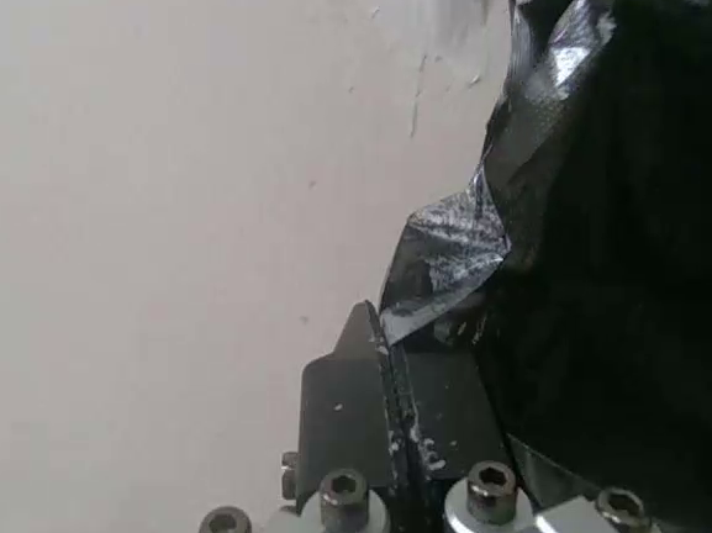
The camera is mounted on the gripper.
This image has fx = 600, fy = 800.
Question: Pixel (358,243) is how far from the camera (inches)?
Answer: 12.0 inches.

Question: Which is nearer to the camera, would you say: pixel (284,362) or the trash bag seen at (457,244)?
Answer: The trash bag seen at (457,244).

Question: Estimate, in the real 3D scene, the distance from the trash bag seen at (457,244) to pixel (227,170). (Unit: inches)
Answer: 8.9 inches.

Question: What depth does the camera see pixel (312,338) at (inches)?
Answer: 13.5 inches.

Question: How far is pixel (312,311) from me, looking through this camera (inches)?
Answer: 13.3 inches.

Question: What's the range from the camera to pixel (263,411) (inches)?
Answer: 15.1 inches.

